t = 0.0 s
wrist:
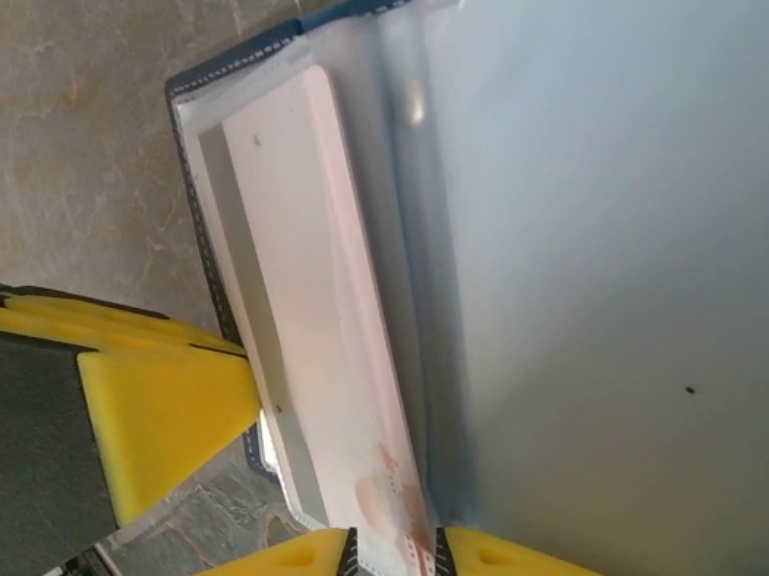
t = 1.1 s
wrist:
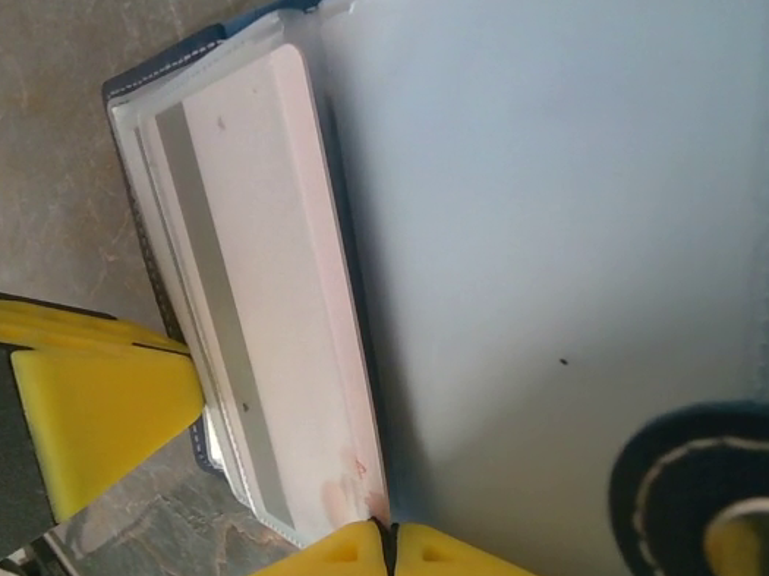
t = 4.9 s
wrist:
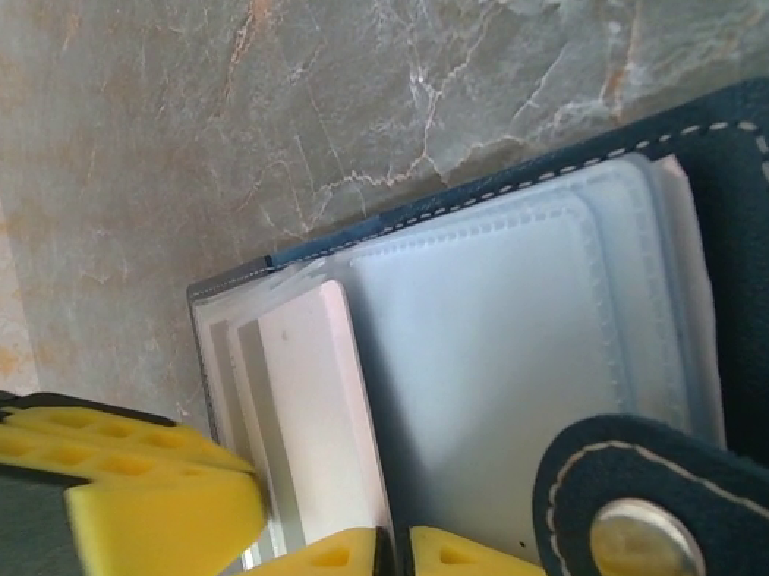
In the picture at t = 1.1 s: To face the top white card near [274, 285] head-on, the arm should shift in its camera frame up.
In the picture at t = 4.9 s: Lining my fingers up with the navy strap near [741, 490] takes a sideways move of 1.1 inches right.
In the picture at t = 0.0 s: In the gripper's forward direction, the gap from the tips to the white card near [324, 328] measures 1.0 inches.
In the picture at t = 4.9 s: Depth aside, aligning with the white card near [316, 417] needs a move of 0.6 inches left and 0.5 inches up.
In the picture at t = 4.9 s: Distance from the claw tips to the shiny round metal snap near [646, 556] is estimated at 2.0 inches.
